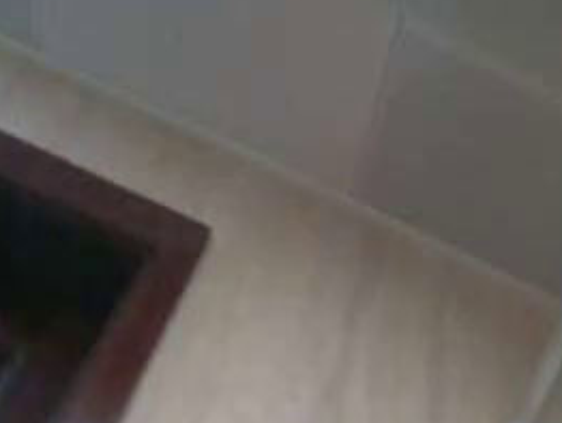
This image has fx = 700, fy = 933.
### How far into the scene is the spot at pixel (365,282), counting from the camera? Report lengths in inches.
Approximately 46.8 inches.

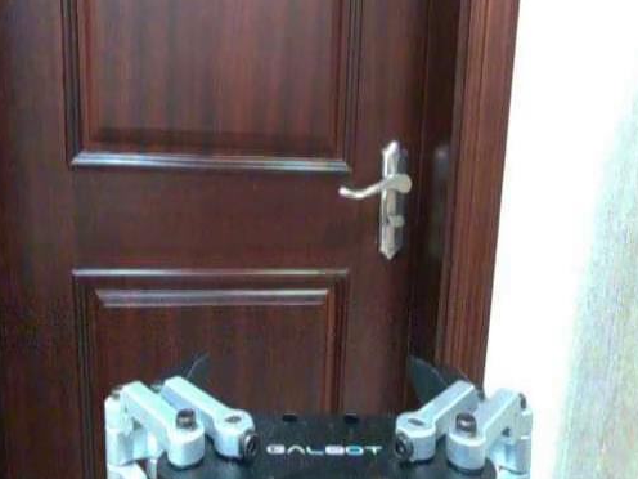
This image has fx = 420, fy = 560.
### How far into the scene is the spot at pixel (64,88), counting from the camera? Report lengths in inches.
Approximately 24.2 inches.

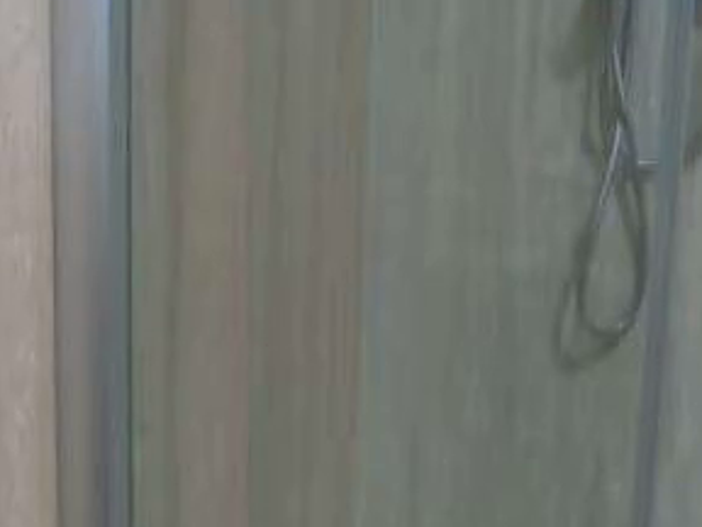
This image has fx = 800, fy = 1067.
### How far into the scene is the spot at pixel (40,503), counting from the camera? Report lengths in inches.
Approximately 20.2 inches.

